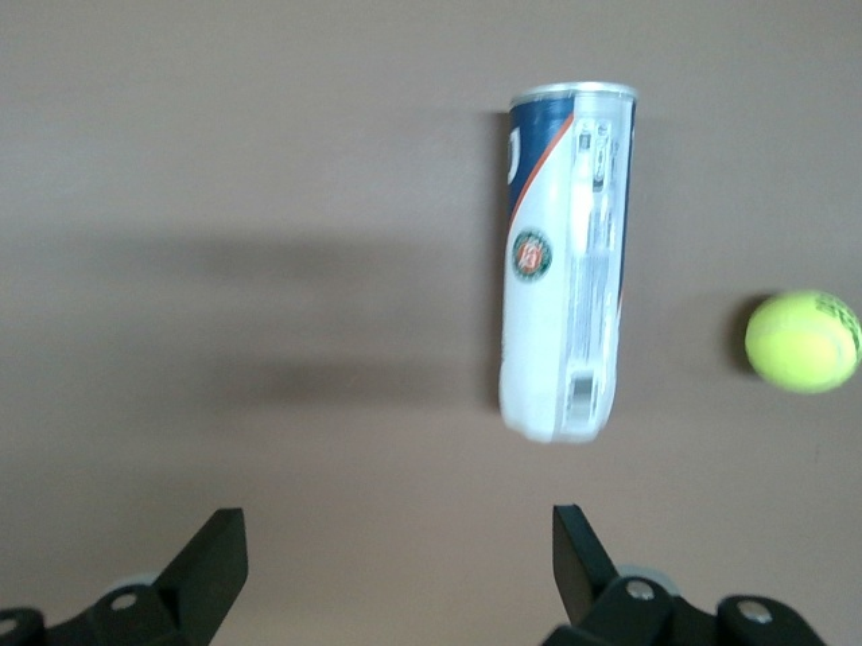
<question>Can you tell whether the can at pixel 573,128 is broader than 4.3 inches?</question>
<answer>no</answer>
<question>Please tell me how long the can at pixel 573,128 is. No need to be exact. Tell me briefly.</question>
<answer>8 inches end to end.</answer>
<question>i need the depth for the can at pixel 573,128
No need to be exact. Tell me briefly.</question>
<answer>The depth is 11 inches.</answer>
